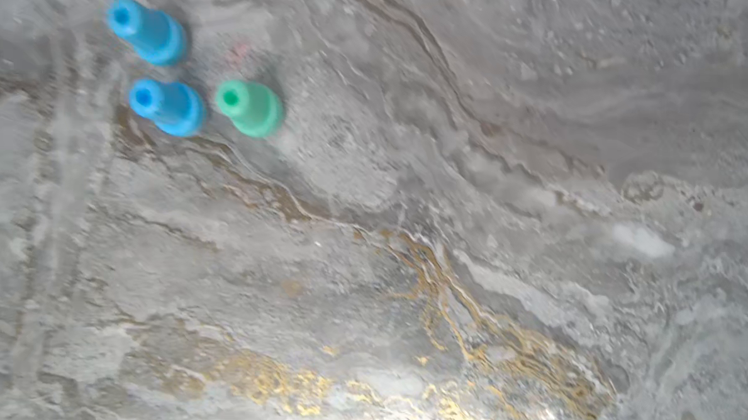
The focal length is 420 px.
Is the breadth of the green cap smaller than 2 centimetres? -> nope
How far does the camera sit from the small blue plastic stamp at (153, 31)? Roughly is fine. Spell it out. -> twenty-one centimetres
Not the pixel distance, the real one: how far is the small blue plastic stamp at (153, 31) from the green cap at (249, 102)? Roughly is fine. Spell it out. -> six centimetres
